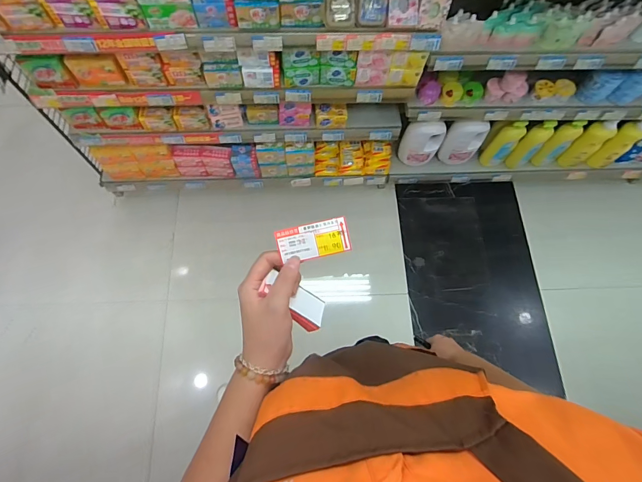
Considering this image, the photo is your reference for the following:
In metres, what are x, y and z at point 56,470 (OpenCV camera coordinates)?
(-0.971, 0.843, 1.322)

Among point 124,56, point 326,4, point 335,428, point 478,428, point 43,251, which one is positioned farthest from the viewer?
point 43,251

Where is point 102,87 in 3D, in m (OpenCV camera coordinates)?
(-0.643, -0.451, 1.061)

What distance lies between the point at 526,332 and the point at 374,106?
3.526 feet

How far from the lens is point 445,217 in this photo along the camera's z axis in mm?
1618

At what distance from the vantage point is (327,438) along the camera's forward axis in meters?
0.30

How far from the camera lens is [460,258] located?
5.210ft

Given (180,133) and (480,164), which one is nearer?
(180,133)

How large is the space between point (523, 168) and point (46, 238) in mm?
2364

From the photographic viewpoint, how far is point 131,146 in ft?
4.23

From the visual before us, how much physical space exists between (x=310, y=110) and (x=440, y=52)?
0.43 m

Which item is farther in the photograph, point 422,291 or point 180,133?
point 422,291

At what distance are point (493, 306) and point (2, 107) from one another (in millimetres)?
2381

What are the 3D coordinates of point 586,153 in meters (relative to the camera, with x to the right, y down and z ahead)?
(1.053, -0.346, 1.475)

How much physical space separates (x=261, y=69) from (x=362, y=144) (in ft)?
1.90

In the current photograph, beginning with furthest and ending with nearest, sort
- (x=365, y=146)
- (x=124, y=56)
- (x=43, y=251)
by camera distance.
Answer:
(x=43, y=251) > (x=365, y=146) > (x=124, y=56)

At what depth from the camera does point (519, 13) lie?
0.98m

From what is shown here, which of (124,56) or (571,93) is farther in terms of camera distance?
(571,93)

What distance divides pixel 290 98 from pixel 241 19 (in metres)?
0.28

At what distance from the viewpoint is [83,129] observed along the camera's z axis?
1.23 meters

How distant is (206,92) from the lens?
1.10m

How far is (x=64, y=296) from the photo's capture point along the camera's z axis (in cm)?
200.2

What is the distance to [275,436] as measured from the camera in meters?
0.32
